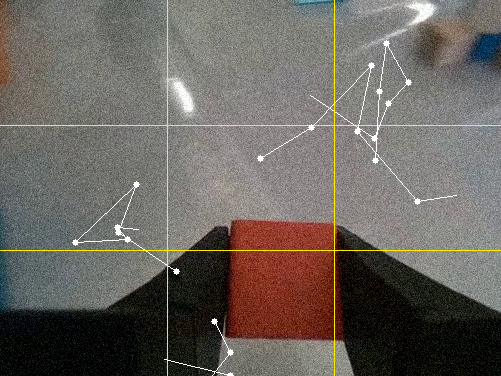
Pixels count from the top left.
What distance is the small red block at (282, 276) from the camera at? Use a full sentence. The camera's distance to the small red block at (282, 276) comes out to 89 mm.
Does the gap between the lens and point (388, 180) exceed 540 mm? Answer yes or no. no
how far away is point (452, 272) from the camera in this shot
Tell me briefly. The camera depth at point (452, 272) is 208 mm.
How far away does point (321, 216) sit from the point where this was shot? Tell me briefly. Judging by eye, point (321, 216) is 232 mm from the camera.
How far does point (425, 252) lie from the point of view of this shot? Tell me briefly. The photo places point (425, 252) at a depth of 215 mm.
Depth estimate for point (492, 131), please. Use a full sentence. The estimated depth of point (492, 131) from the camera is 270 mm.
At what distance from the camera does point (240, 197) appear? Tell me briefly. Point (240, 197) has a depth from the camera of 243 mm.
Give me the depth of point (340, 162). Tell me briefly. Measured from the camera, point (340, 162) is 257 mm away.
